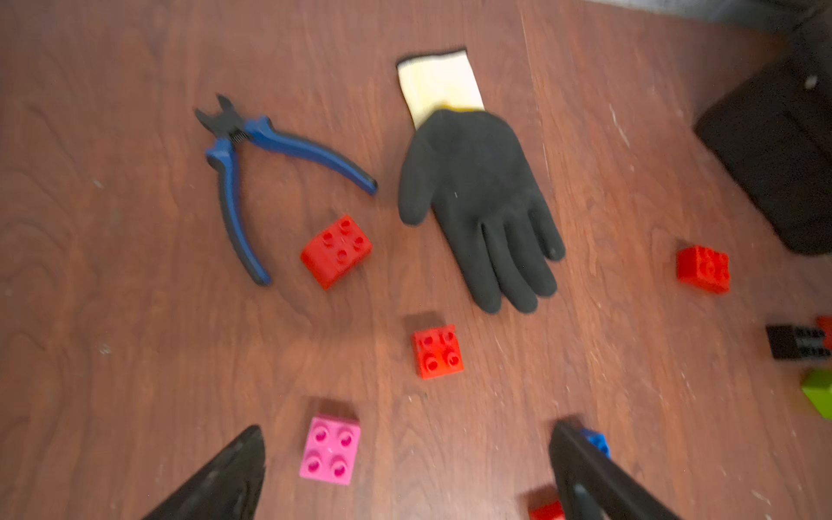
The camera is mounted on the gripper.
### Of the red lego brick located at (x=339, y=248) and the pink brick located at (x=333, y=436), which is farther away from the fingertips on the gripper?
red lego brick

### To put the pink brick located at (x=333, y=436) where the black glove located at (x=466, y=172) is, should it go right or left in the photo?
right

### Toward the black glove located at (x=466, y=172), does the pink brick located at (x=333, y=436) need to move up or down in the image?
up

